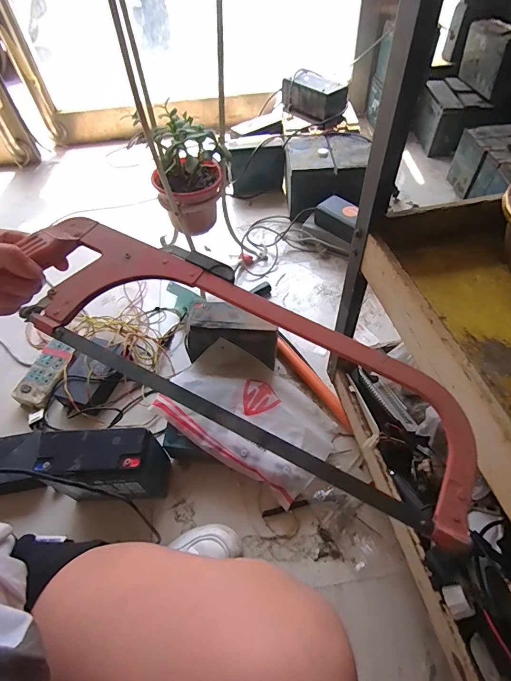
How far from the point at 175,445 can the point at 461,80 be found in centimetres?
153.8

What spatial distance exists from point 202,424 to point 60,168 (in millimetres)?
1290

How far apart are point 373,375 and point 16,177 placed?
1.53 meters

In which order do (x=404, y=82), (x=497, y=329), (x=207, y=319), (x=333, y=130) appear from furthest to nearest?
(x=333, y=130) → (x=207, y=319) → (x=497, y=329) → (x=404, y=82)

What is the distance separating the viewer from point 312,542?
636 millimetres

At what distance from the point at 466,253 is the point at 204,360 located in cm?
50.2

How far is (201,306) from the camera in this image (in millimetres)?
760

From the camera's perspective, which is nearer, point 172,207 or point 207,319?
point 207,319

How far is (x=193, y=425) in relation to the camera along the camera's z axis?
68.1 cm

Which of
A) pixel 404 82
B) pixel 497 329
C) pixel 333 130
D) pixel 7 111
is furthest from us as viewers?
pixel 7 111

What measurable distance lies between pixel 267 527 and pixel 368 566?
17.7 centimetres

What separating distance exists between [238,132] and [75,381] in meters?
0.94

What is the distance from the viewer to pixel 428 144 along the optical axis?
131.8 cm

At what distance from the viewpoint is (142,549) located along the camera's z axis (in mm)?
341

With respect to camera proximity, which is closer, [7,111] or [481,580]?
[481,580]

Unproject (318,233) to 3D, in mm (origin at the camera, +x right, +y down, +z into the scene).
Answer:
(184, -314, 1078)

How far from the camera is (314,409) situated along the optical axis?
0.76 metres

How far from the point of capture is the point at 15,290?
0.33 metres

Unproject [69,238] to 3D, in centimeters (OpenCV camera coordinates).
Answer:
(-17.7, -9.7, 35.0)

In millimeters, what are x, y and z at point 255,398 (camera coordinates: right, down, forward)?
(0, 113, 717)

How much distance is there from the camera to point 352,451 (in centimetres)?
73.0

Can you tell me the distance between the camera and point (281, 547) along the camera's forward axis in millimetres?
638

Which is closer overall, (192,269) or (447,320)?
(192,269)
